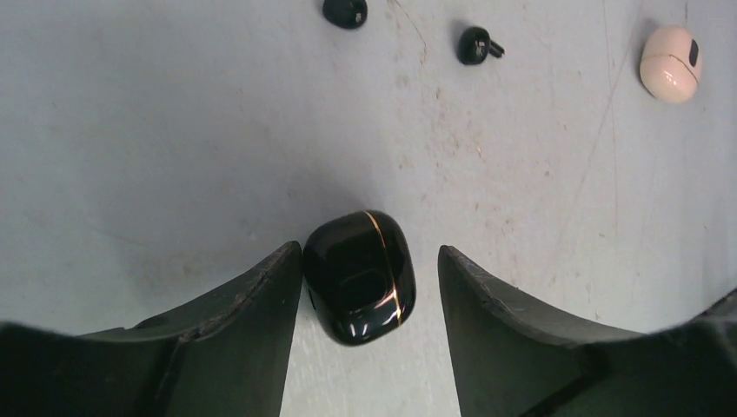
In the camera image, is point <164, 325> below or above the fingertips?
Below.
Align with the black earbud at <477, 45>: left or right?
Right.
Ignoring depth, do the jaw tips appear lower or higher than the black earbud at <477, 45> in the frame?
Lower.
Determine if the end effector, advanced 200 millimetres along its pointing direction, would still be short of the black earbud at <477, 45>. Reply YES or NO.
NO.
